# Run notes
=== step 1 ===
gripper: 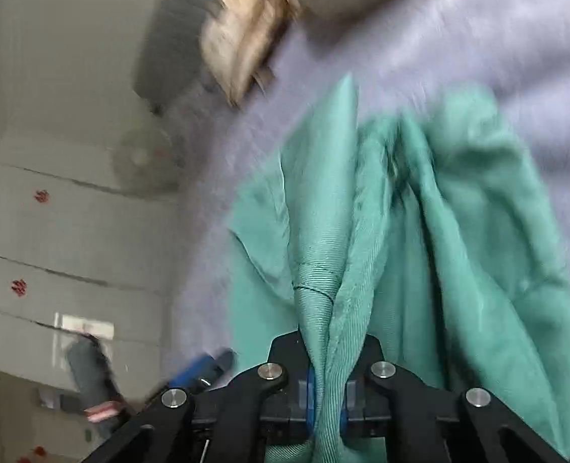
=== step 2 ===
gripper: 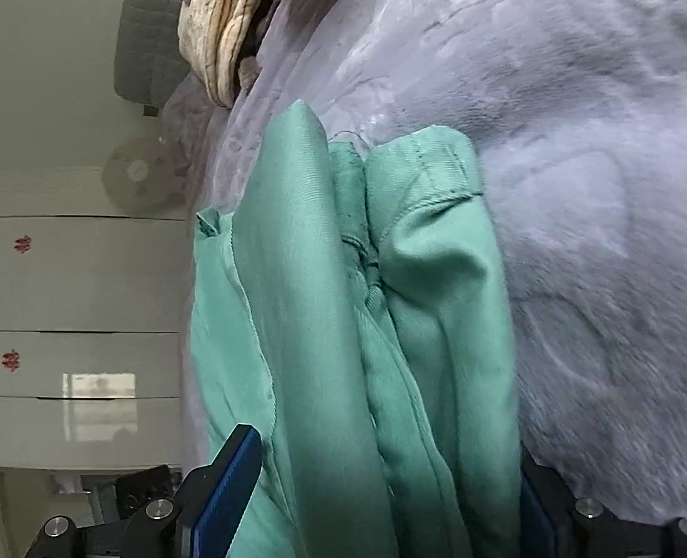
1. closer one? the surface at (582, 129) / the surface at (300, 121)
Pretty sure it's the surface at (582, 129).
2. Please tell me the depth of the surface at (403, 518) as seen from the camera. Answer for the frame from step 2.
That's 85 mm.
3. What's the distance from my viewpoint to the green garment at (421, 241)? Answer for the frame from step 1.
About 144 mm from the camera.
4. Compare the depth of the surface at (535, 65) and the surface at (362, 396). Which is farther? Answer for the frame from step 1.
It's the surface at (535, 65).
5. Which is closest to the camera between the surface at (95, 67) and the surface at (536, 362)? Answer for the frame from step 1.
The nearer one is the surface at (536, 362).
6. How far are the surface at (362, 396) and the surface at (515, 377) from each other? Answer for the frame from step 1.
About 70 mm apart.
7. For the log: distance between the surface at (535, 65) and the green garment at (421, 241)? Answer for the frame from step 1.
128 mm or so.
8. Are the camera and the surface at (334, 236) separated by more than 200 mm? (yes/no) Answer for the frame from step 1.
no
